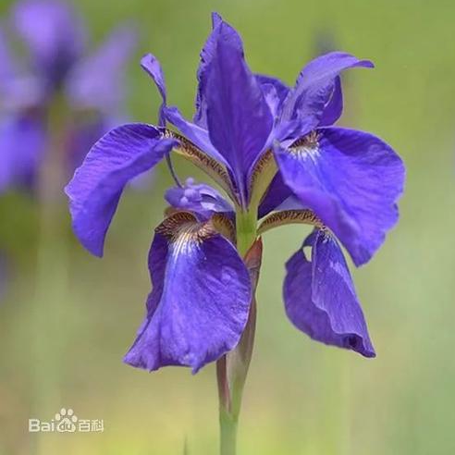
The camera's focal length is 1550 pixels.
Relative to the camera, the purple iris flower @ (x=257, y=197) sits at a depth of 421 millimeters.
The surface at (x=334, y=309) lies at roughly 412 millimeters from the camera.
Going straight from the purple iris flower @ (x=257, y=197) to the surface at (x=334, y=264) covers 28 millimeters.
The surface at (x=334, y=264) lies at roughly 418 millimeters from the camera.
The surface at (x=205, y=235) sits 412 millimeters from the camera.
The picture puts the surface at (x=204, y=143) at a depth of 423 millimeters.
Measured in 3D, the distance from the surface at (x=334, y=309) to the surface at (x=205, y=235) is 39 millimeters.
